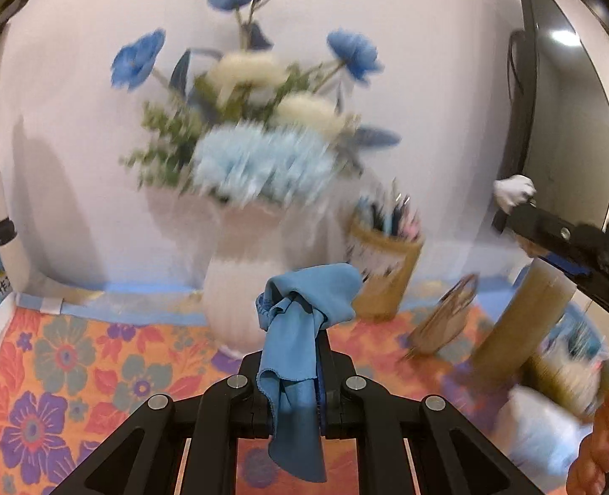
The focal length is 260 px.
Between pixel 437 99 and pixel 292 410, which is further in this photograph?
pixel 437 99

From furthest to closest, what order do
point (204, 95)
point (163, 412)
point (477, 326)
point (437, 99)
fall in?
1. point (477, 326)
2. point (437, 99)
3. point (204, 95)
4. point (163, 412)

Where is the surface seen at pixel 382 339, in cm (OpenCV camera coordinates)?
(10.2, 11.7, 30.6)

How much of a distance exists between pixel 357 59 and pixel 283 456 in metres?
0.29

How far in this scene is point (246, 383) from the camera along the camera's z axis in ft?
0.24

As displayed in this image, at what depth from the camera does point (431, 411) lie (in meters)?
0.06

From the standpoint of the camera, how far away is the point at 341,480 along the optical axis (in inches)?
5.92

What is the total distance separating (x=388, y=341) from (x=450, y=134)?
315mm

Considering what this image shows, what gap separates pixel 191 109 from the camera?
7.48 inches

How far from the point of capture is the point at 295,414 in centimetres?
7.5

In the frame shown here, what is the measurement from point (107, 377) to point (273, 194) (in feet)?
0.82

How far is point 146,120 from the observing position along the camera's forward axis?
22.2 centimetres

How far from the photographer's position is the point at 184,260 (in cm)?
33.3

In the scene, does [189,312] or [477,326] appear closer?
[189,312]

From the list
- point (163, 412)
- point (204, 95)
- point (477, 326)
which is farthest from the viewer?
point (477, 326)

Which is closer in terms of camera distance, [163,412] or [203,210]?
[163,412]

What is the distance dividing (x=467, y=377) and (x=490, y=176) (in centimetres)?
34.9

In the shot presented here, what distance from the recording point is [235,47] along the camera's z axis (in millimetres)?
192

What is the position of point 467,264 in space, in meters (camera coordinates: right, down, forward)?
(0.351, 0.030, 0.477)

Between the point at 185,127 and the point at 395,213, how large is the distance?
0.26 m

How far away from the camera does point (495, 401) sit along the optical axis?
8.73 inches

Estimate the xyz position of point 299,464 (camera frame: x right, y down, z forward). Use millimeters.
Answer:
(-1, 81, 72)
